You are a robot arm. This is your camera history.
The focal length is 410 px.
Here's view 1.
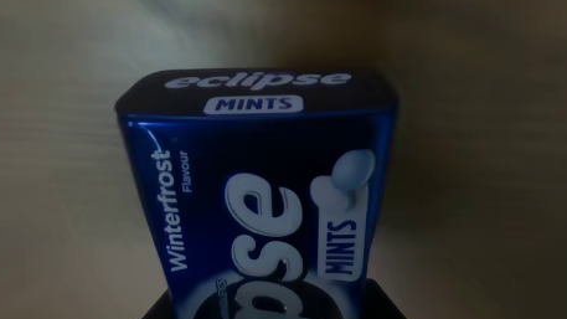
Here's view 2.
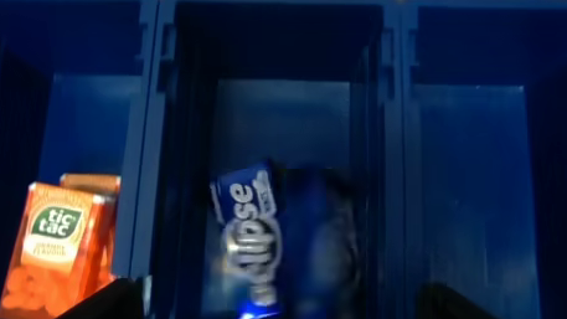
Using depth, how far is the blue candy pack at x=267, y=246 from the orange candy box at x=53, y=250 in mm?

96

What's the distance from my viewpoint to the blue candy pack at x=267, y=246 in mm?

192

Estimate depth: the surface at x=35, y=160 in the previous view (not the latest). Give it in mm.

131

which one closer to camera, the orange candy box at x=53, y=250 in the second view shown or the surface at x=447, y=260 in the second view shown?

orange candy box at x=53, y=250 in the second view shown

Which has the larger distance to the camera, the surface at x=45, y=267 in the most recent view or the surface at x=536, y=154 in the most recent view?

surface at x=536, y=154 in the most recent view

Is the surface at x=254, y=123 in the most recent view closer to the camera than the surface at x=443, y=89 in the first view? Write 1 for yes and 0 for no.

0

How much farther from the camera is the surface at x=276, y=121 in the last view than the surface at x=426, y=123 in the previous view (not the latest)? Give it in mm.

106

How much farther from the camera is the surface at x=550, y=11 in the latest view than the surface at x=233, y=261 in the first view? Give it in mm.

103

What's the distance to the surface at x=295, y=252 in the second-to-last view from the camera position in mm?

63

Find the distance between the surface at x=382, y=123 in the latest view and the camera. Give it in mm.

158

